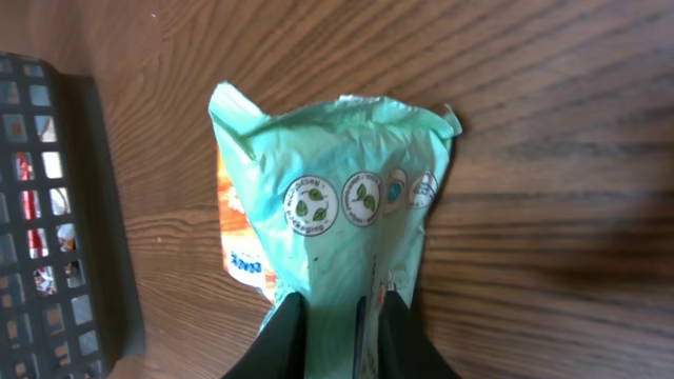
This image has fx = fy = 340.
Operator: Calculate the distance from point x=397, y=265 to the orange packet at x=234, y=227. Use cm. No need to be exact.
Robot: 9 cm
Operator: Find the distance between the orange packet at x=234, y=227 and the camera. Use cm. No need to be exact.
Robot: 17 cm
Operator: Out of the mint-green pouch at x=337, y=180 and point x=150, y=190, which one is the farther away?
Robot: Point x=150, y=190
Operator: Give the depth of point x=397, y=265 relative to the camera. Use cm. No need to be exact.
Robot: 12 cm
